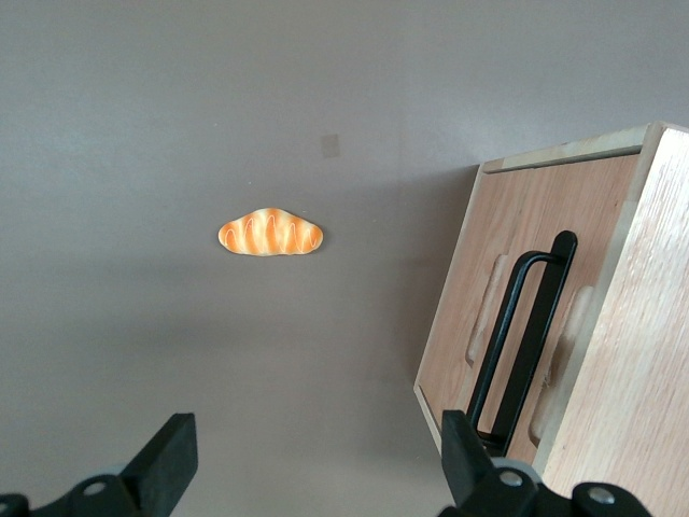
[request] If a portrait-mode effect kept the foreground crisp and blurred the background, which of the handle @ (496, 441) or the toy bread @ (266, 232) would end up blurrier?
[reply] The toy bread
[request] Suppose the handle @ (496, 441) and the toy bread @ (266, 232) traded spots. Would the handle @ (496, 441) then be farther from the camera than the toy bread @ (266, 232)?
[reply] Yes
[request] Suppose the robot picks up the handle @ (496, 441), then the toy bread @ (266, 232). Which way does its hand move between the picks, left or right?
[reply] Left
